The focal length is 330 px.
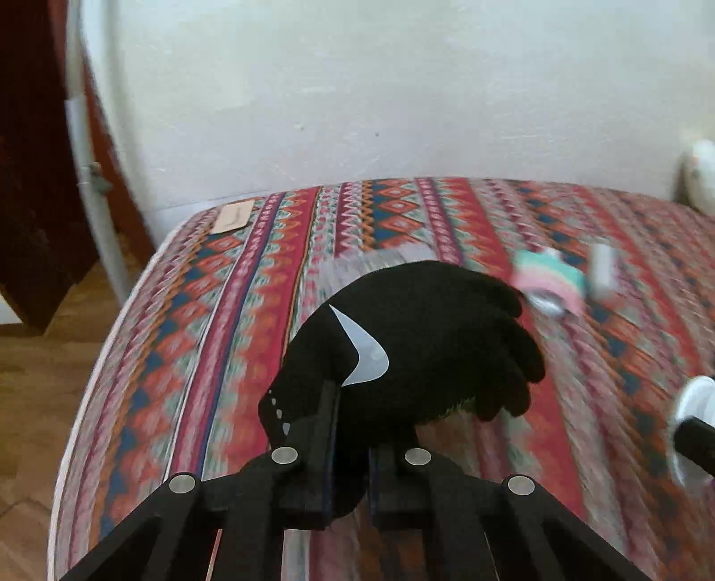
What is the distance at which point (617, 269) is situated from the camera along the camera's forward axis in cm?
29.0

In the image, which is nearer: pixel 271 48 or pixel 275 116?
pixel 271 48

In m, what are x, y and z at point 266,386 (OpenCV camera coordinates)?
(-0.065, 0.061, 0.227)

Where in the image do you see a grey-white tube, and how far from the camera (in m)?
(603, 271), 0.287 m

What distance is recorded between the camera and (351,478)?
0.280ft

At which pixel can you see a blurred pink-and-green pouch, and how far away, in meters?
(548, 277), 0.261 meters

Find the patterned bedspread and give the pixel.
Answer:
(188,340)

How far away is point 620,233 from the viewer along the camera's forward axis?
336 mm

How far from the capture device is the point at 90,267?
1.149 metres

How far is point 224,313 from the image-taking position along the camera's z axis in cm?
27.9

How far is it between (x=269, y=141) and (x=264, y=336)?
36.5 centimetres

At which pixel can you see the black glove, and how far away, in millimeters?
[416,344], 89 millimeters

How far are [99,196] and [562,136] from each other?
77.9cm

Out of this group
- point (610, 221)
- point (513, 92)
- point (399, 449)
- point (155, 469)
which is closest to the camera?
point (399, 449)

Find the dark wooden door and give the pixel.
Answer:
(31, 157)

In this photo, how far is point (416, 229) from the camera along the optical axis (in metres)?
0.349

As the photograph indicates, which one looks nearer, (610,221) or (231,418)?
(231,418)

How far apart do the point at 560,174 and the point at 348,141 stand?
0.379m

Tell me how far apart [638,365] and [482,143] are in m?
0.408

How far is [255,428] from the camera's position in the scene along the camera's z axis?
0.205 m

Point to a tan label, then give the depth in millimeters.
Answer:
[233,217], 399 millimeters

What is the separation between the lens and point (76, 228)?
3.370 feet

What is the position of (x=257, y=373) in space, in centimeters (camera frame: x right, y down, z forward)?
(-7.3, 5.3, 23.6)
